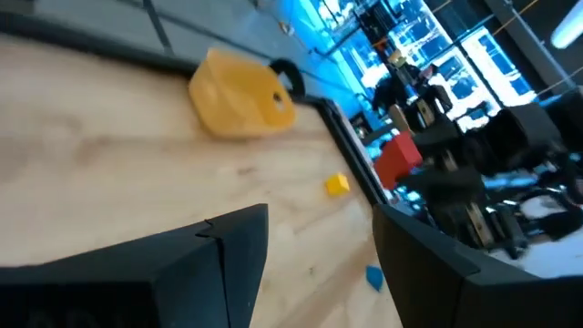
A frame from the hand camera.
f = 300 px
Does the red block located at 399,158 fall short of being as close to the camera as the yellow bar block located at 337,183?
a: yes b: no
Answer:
b: no
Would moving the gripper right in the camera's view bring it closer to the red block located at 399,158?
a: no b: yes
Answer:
b: yes
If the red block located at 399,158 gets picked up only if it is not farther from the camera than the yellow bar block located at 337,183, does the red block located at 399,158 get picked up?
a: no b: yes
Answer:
b: yes
